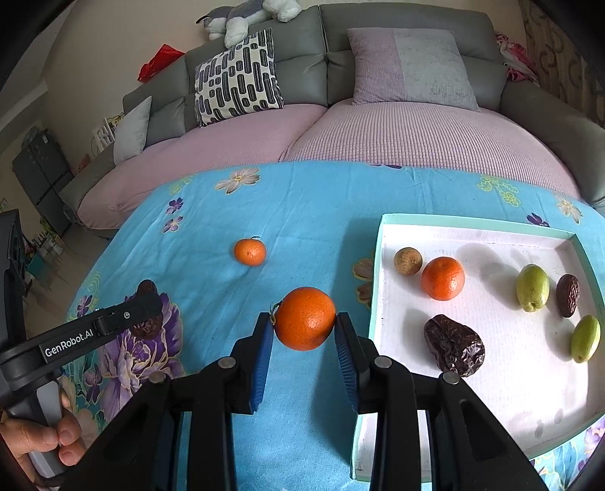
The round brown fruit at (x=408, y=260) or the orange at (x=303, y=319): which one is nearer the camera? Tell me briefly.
The orange is nearer the lens.
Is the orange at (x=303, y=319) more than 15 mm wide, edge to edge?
yes
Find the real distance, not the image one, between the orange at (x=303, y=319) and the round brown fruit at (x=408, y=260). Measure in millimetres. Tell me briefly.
roughly 125 mm
